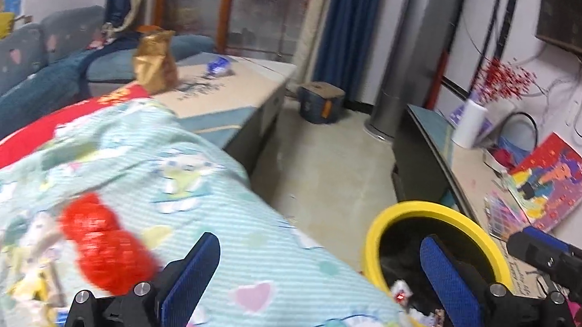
Suppose the arm on whichever side of the frame is closer handles the brown paper bag at (155, 62). Is that the right-side arm? Answer in JSON.
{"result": "no"}
Does dragging the brown paper bag at (155, 62) rightward take it away from the middle of the image? Answer in JSON.
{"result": "no"}
